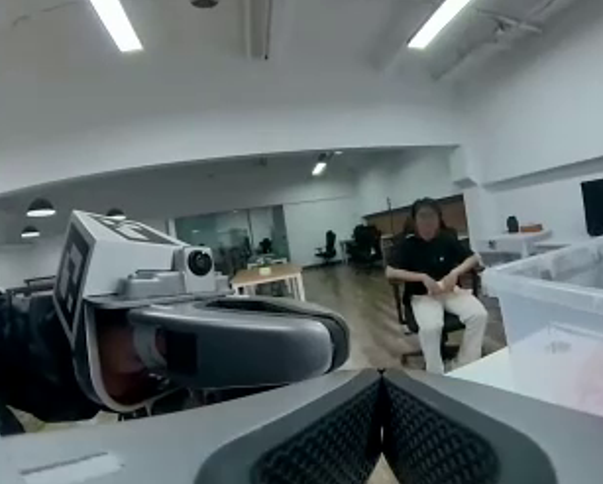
Give me the direct distance from the spot at pixel (x=277, y=189) to the spot at pixel (x=140, y=54). I need it in cm. Round it. Number only.
311
how far is it the spot at pixel (x=189, y=20) to the spot at pixel (x=519, y=335)
I need it in cm. Round it. Number only.
381
Of the two, the spot at pixel (x=497, y=290) and the spot at pixel (x=142, y=160), which one is farther back?
spot at pixel (x=142, y=160)
what depth is the spot at pixel (x=140, y=54) at
I need it in cm. Round it. Number only.
321
